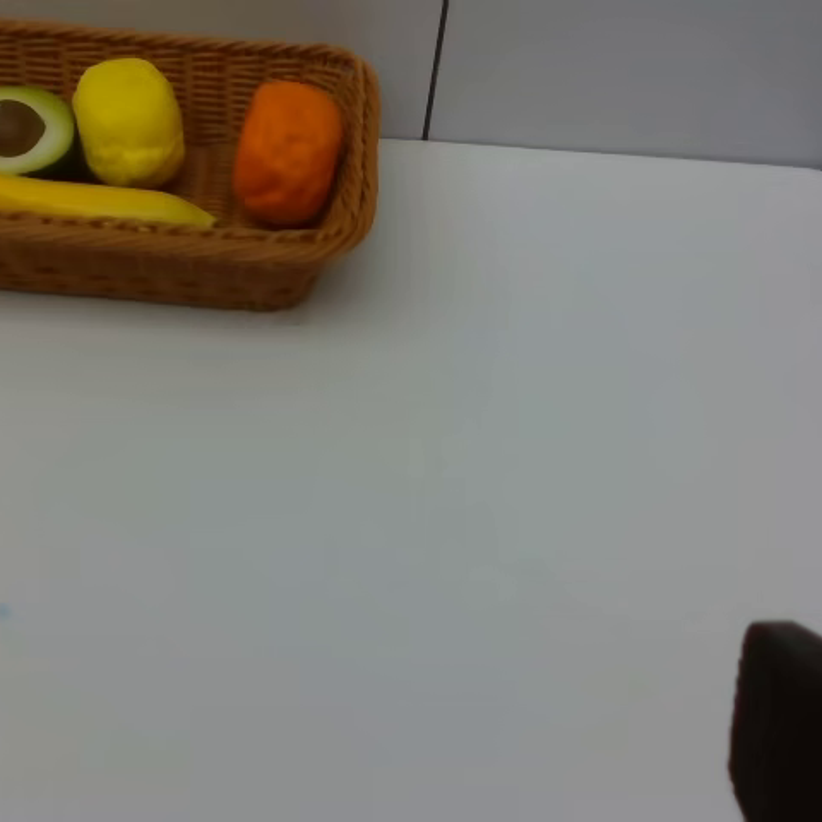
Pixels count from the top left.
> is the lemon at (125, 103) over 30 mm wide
yes
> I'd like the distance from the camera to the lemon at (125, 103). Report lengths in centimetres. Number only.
55.1
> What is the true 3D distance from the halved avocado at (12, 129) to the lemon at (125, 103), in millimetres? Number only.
63
